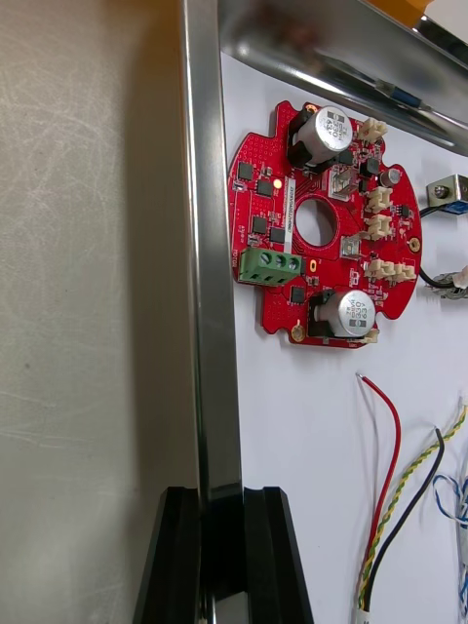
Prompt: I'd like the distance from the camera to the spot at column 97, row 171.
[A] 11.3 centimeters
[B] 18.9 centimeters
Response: A

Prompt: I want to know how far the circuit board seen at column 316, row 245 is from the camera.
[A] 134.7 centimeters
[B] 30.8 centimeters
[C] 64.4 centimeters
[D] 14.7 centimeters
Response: D

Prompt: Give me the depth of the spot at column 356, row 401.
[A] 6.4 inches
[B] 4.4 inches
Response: A

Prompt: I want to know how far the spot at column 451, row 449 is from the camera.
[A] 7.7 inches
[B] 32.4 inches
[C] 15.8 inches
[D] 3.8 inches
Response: A

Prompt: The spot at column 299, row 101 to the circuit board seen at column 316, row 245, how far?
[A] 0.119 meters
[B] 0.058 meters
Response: B

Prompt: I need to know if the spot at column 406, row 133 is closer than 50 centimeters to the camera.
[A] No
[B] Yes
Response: B

